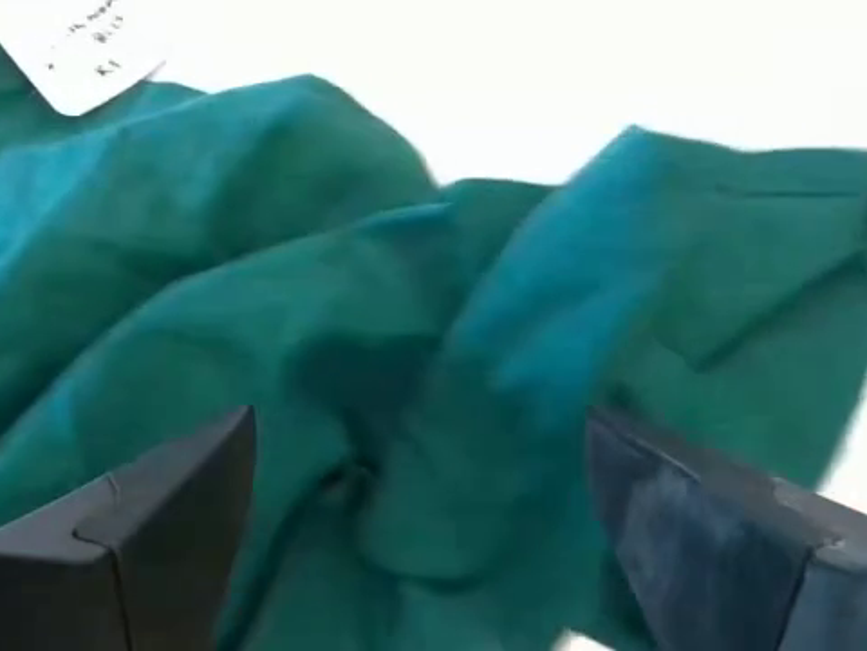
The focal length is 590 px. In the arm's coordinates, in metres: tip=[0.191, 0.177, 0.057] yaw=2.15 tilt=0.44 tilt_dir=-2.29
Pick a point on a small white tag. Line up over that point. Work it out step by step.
Small white tag: at (80, 58)
Where the gripper would land: (432, 419)
Error right in the picture ≈ -0.127 m
Error up in the picture ≈ 0.125 m
Picture right, in the arm's axes = (cos(yaw), sin(yaw)) = (cos(2.15), sin(2.15)) = (-0.547, 0.837)
Picture up, in the arm's axes = (-sin(yaw), cos(yaw)) = (-0.837, -0.547)
Move = error right * picture right + error up * picture up = -0.127 * (-0.547, 0.837) + 0.125 * (-0.837, -0.547) = (-0.035, -0.175) m
Goal = tip + move = (0.191, 0.177) + (-0.035, -0.175) = (0.156, 0.002) m
Distance to move = sqrt((-0.035)^2 + (-0.175)^2) = 0.178 m
Lined up before the move (within 0.02 m)? 0.178 >= 0.02, so no
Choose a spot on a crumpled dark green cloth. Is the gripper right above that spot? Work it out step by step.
Crumpled dark green cloth: at (387, 344)
Where the gripper would land: (432, 419)
Error right in the picture ≈ -0.011 m
Error up in the picture ≈ 0.018 m
Picture right, in the arm's axes = (cos(yaw), sin(yaw)) = (cos(2.15), sin(2.15)) = (-0.547, 0.837)
Picture up, in the arm's axes = (-sin(yaw), cos(yaw)) = (-0.837, -0.547)
Move = error right * picture right + error up * picture up = -0.011 * (-0.547, 0.837) + 0.018 * (-0.837, -0.547) = (-0.009, -0.019) m
Goal = tip + move = (0.191, 0.177) + (-0.009, -0.019) = (0.182, 0.158) m
Distance to move = sqrt((-0.009)^2 + (-0.019)^2) = 0.021 m
Lined up (within 0.02 m)? 0.021 >= 0.02, so no
